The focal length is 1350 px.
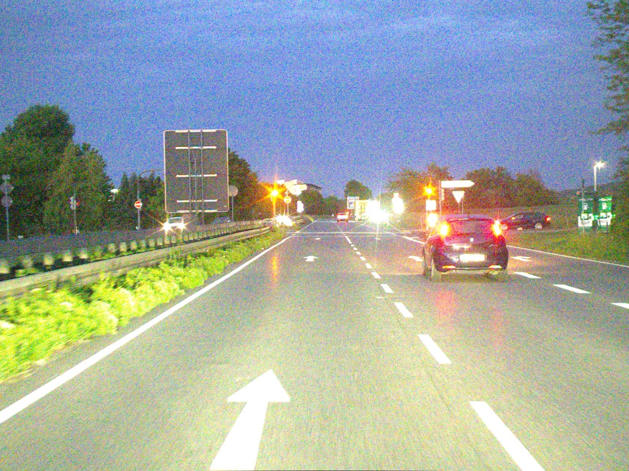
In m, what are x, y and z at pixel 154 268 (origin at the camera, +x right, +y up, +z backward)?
(-3.01, -0.62, -25.34)

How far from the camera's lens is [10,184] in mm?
78749

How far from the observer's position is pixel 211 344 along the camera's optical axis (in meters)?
15.6

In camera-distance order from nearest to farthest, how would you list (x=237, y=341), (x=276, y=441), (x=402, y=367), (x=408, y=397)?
(x=276, y=441)
(x=408, y=397)
(x=402, y=367)
(x=237, y=341)

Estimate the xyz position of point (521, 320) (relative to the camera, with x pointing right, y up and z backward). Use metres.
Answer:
(2.96, -1.21, -19.22)

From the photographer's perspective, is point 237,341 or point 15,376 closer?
point 15,376

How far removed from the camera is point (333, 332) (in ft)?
57.3

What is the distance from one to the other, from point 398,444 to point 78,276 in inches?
397

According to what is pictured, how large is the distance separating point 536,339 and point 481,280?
13801 millimetres

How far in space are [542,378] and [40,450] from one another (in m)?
5.47

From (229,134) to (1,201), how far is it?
29843 mm

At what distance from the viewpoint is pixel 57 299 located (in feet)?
50.7

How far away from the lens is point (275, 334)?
17.0 m

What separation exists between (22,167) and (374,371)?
6875 centimetres

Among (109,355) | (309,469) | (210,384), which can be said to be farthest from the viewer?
(109,355)

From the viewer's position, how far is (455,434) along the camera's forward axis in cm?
944

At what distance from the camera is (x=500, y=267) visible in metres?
28.6

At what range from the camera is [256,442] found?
9.06 m

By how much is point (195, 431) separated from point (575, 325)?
9.92 metres

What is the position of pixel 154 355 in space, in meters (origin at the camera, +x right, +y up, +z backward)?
(-1.73, -1.29, -14.57)

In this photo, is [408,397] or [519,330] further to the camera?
[519,330]

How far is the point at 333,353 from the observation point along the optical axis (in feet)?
48.7

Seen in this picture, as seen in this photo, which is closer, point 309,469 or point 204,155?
point 309,469
